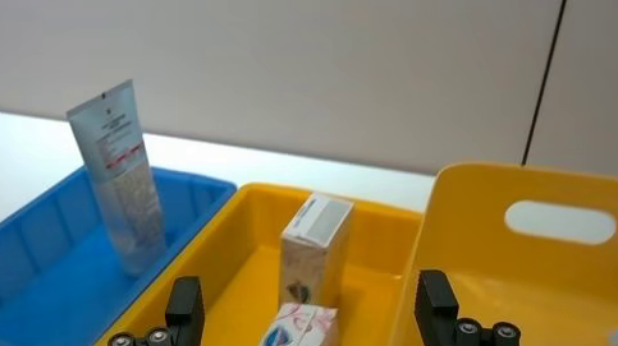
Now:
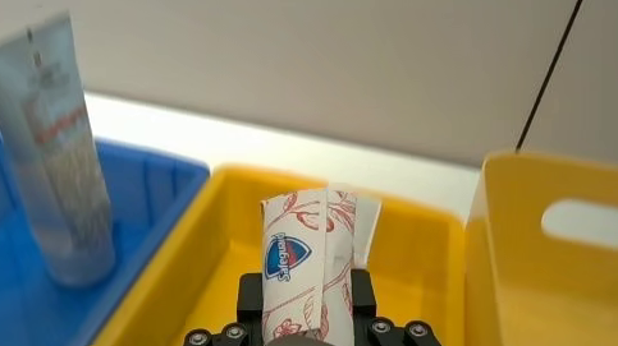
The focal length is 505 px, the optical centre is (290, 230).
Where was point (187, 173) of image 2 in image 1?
[221, 190]
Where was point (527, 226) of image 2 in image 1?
[492, 223]
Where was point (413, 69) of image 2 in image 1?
[415, 101]
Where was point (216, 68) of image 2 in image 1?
[257, 109]
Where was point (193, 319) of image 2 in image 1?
[222, 300]
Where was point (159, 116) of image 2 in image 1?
[214, 150]
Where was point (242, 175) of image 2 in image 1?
[263, 191]
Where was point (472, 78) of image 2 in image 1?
[466, 105]
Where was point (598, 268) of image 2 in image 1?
[562, 261]
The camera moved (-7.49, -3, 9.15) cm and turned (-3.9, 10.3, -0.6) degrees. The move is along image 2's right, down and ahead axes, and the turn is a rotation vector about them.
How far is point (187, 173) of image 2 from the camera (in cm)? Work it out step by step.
In image 1: (221, 190)
Lens distortion: small
Without the rotation = (221, 190) rotated by (3.9, -10.3, 0.6) degrees = (125, 151)
Disparity in x = 125 - 187 = -62 px
Pixels from centre = 125 - 290 = -165 px
Depth = (focal length * move right - pixels from centre * move ahead) / disparity = (505 * (-7.49) - (-165) * 9.15) / (-62) = (-3782.45 - (-1509.75)) / (-62) = -2272.7 / (-62) = 36.7 cm
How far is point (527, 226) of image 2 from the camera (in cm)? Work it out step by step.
In image 1: (492, 223)
Lens distortion: small
Without the rotation = (492, 223) rotated by (3.9, -10.3, 0.6) degrees = (393, 191)
Disparity in x = 393 - 527 = -134 px
Pixels from centre = 393 - 290 = 103 px
Depth = (focal length * move right - pixels from centre * move ahead) / disparity = (505 * (-7.49) - 103 * 9.15) / (-134) = (-3782.45 - 942.45) / (-134) = -4724.9 / (-134) = 35.3 cm
